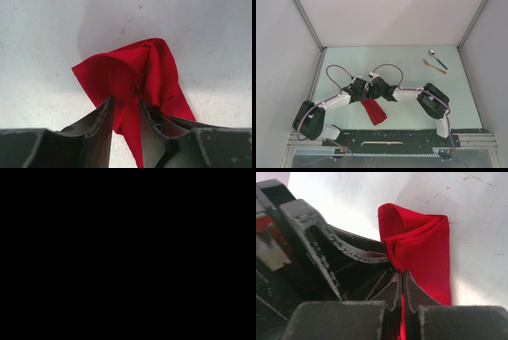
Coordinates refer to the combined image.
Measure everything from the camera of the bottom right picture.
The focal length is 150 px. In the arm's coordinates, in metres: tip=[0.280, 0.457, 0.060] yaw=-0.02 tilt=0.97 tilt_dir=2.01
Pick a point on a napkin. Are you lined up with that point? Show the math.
Napkin: pixel (424, 250)
Where the gripper would land if it went straight down: (403, 273)
Error right in the picture: about 0.018 m
Error up in the picture: about 0.022 m
Picture right, in the arm's axes = (cos(yaw), sin(yaw)) = (cos(-0.02), sin(-0.02)) = (1.000, -0.020)
Picture up, in the arm's axes = (-sin(yaw), cos(yaw)) = (0.020, 1.000)
Move = error right * picture right + error up * picture up = 0.018 * (1.000, -0.020) + 0.022 * (0.020, 1.000) = (0.018, 0.022) m
Goal = tip + move = (0.280, 0.457) + (0.018, 0.022) = (0.298, 0.479) m
Length of the move = sqrt(0.018^2 + 0.022^2) = 0.028 m
Lined up (within 0.02 m)? 0.028 >= 0.02, so no
